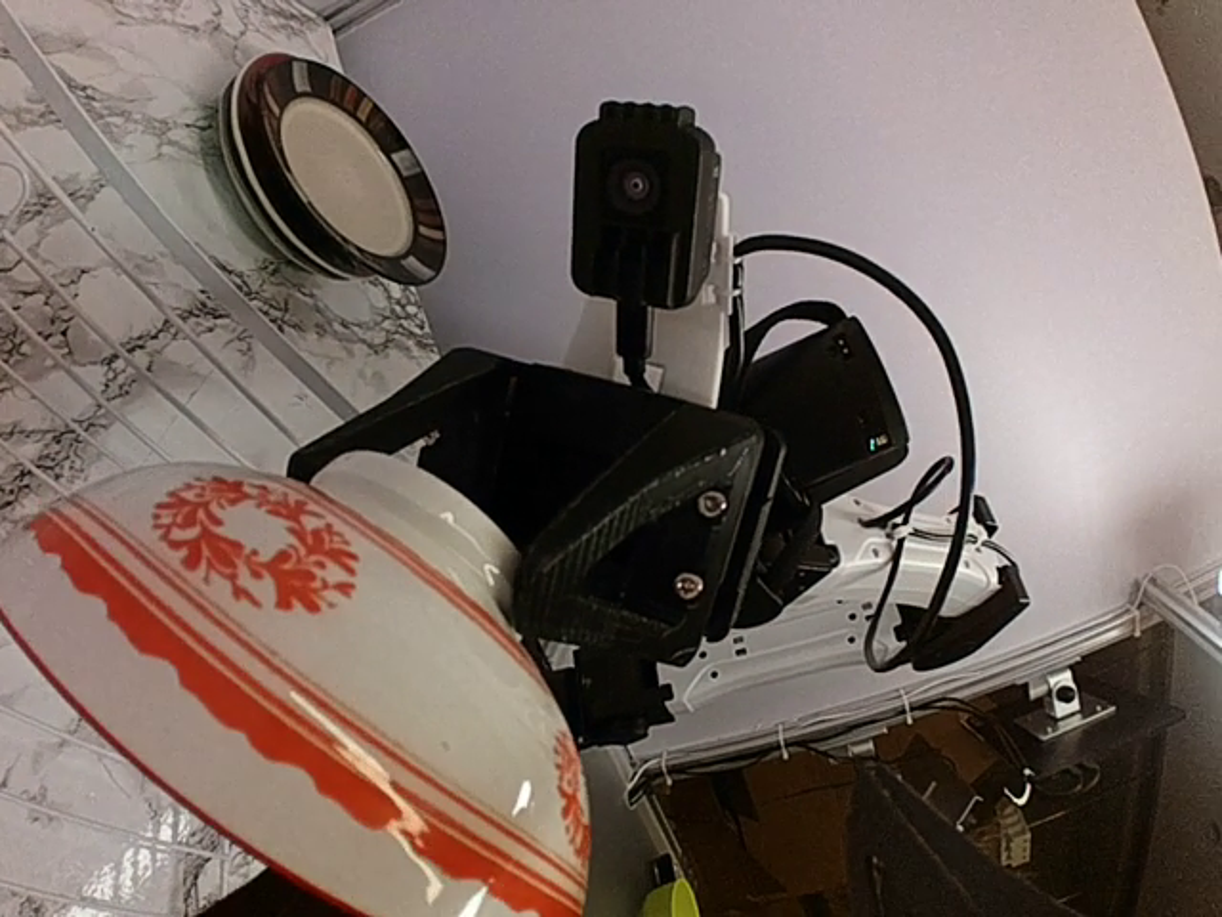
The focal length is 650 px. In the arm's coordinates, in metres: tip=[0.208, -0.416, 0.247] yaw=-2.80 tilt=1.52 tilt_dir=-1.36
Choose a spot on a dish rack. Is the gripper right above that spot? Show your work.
Dish rack: at (125, 851)
Spot straight below the gripper: (24, 819)
Gap right in the image ≈ 0.046 m
Gap up in the image ≈ 0.015 m, ignoring height (the point only appears below the landing spot because of the viewpoint)
Image right, in the arm's axes = (cos(yaw), sin(yaw)) = (cos(-2.80), sin(-2.80)) = (-0.942, -0.335)
Image up, in the arm's axes = (-sin(yaw), cos(yaw)) = (0.335, -0.942)
Move = gap right × image right + gap up × image up = 0.046 × (-0.942, -0.335) + 0.015 × (0.335, -0.942) = (-0.038, -0.030) m
New position = tip + move = (0.208, -0.416) + (-0.038, -0.030) = (0.170, -0.446) m
Distance to move = √((-0.038)² + (-0.030)²) = 0.048 m
Lined up (within 0.02 m)? 0.048 ≥ 0.02, so no
